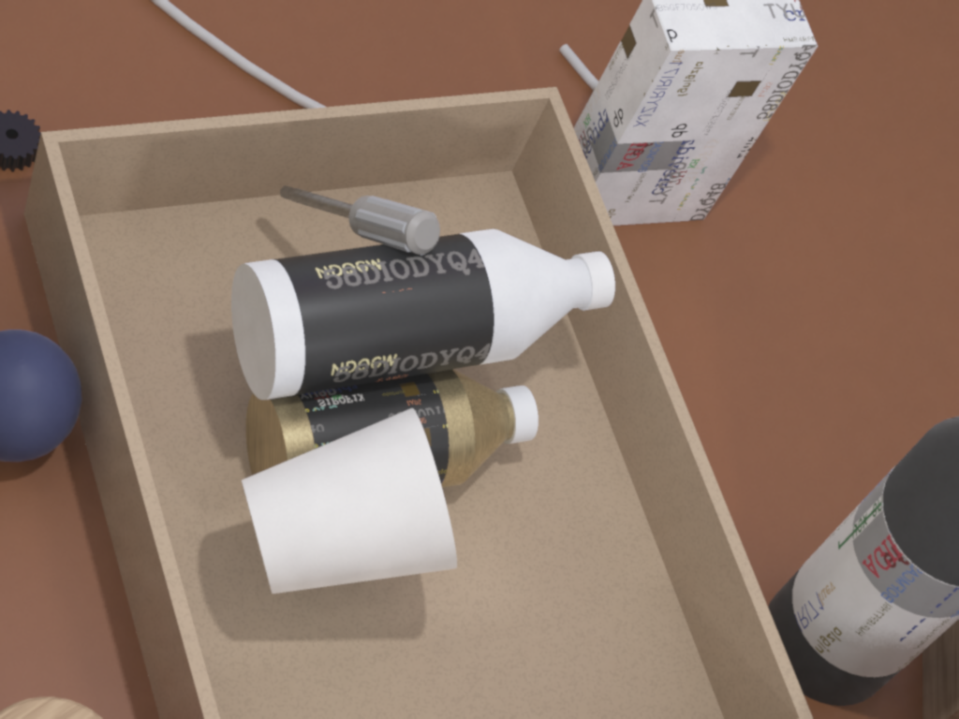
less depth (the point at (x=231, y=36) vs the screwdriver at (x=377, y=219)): the screwdriver at (x=377, y=219)
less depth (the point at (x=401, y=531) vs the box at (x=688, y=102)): the point at (x=401, y=531)
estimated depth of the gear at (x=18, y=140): 121.7 centimetres
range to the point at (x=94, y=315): 110.0 centimetres
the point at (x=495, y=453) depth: 121.4 centimetres
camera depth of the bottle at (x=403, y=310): 110.3 centimetres
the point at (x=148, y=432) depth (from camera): 115.8 centimetres
